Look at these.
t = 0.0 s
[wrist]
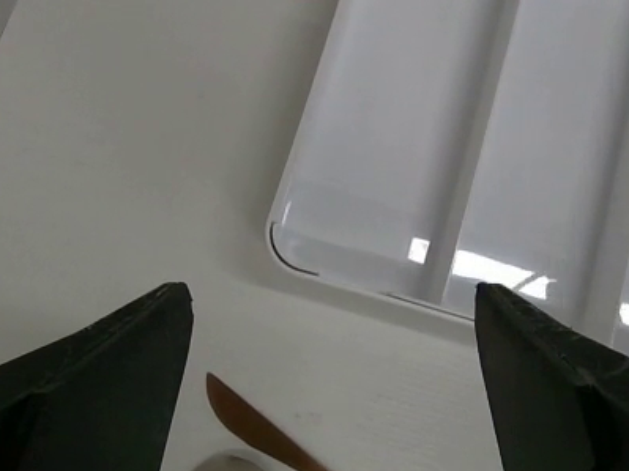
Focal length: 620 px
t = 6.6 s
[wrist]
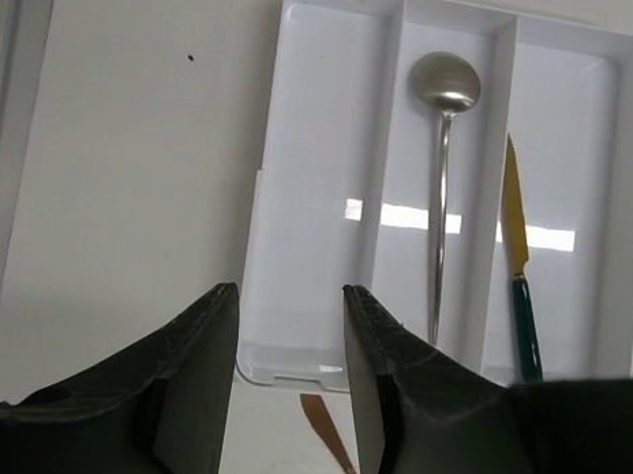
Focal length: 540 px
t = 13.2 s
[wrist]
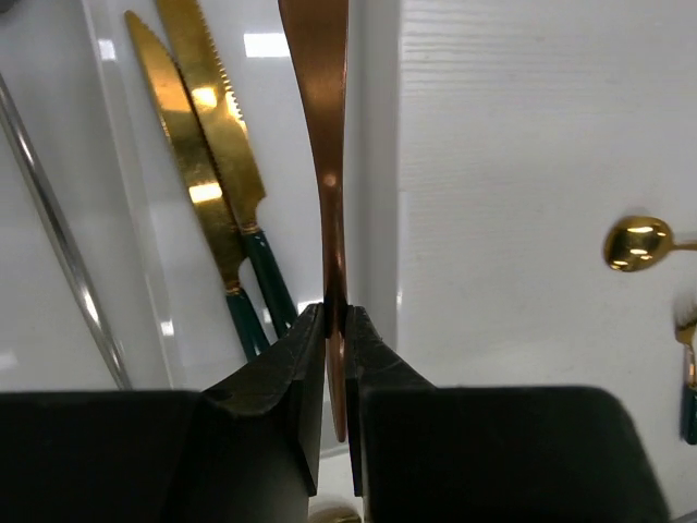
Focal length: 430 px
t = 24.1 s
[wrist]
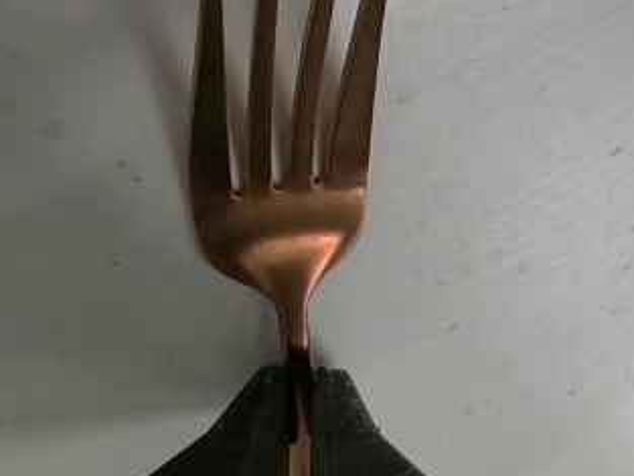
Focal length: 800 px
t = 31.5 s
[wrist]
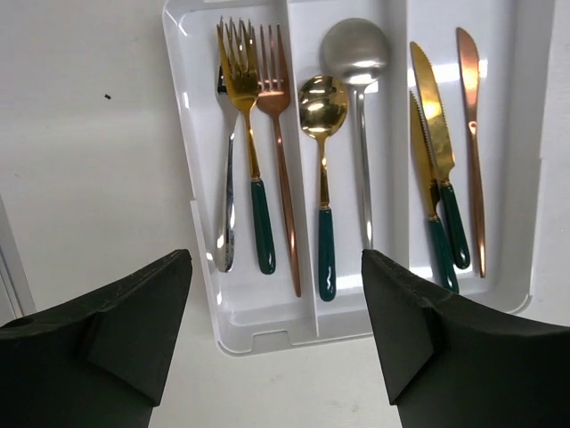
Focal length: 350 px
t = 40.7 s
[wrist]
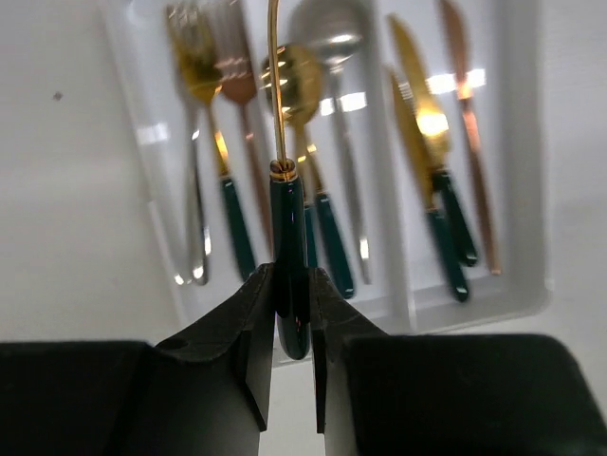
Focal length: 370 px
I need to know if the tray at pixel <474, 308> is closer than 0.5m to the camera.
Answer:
Yes
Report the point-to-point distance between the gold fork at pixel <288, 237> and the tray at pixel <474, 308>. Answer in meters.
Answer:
About 0.235m
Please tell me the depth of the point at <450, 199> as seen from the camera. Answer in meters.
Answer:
About 0.281m
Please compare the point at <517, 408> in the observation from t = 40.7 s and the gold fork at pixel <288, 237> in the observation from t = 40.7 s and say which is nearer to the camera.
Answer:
The point at <517, 408> in the observation from t = 40.7 s
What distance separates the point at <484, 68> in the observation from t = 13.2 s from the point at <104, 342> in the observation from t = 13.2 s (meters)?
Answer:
About 0.223m
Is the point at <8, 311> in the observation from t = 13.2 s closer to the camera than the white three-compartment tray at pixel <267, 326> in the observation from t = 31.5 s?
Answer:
Yes
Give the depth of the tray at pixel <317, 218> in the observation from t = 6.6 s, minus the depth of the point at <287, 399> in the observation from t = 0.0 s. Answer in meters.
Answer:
0.076m
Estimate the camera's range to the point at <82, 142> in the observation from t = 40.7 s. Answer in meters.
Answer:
About 0.258m
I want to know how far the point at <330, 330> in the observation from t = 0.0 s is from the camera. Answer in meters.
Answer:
About 0.301m
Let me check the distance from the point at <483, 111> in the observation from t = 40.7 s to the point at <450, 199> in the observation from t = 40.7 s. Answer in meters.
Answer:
About 0.069m
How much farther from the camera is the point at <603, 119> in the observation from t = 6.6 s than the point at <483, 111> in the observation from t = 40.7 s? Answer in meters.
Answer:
0.129m
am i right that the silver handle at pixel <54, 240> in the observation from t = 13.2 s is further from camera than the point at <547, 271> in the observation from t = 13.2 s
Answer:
No
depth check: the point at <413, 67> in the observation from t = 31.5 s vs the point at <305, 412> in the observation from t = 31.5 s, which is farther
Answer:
The point at <305, 412> in the observation from t = 31.5 s
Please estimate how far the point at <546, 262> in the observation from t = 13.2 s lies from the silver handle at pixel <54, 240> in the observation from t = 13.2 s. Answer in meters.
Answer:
About 0.265m
